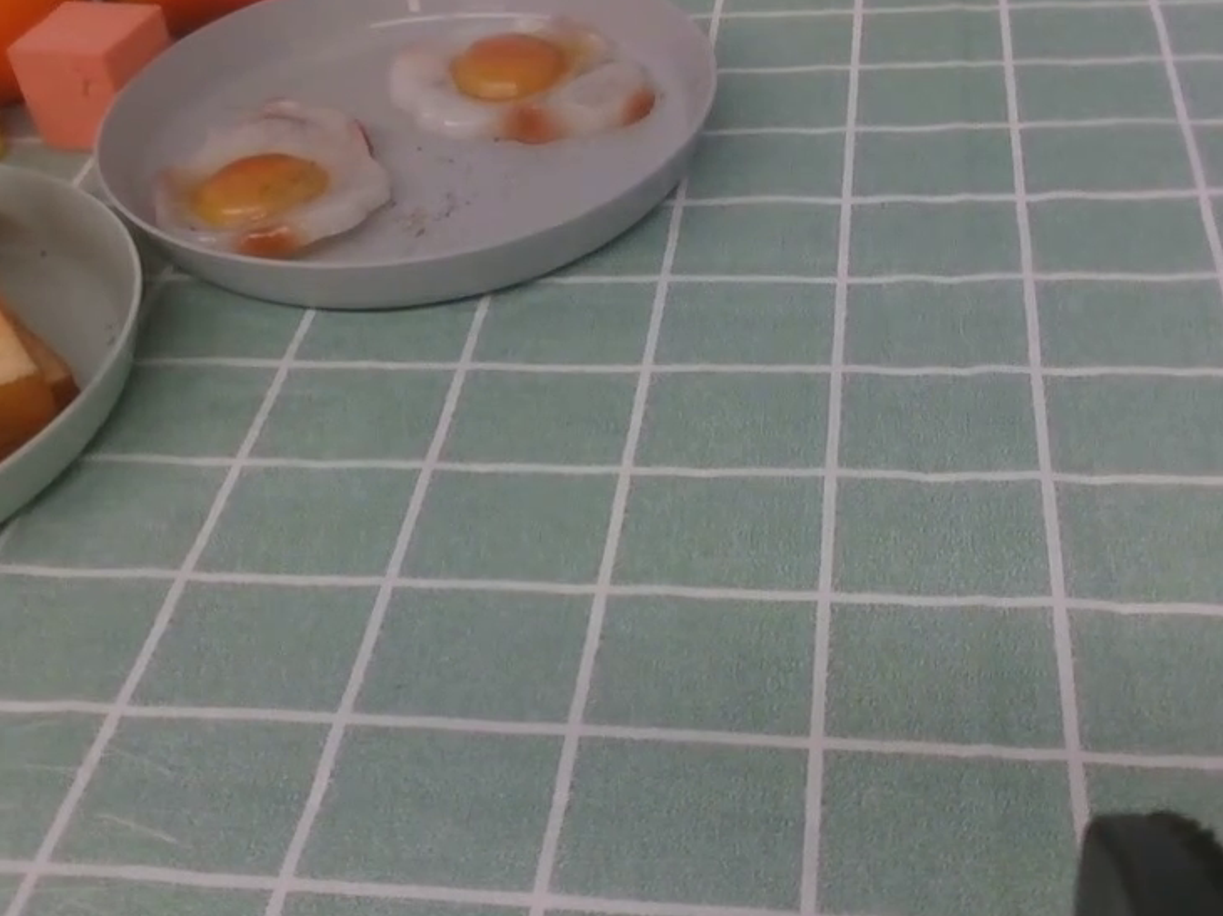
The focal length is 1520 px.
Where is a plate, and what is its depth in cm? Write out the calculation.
Position in the image: (505, 210)
Edges: (102, 184), (715, 87)
Size in the image = sqrt((715 - 102)**2 + (184 - 87)**2) = 621 px
Physical size ~ 18.3 cm
Depth = focal length * physical size / size in the image = 1520 * 18.3 / 621 = 44.8 cm
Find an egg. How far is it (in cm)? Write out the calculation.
Position in the image: (535, 84)
Edges: (396, 103), (638, 63)
Size in the image = sqrt((638 - 396)**2 + (103 - 63)**2) = 245 px
Physical size ~ 7.8 cm
Depth = focal length * physical size / size in the image = 1520 * 7.8 / 245 = 48.4 cm
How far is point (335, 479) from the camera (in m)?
0.364
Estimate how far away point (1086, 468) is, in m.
0.340
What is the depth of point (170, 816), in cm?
29.5
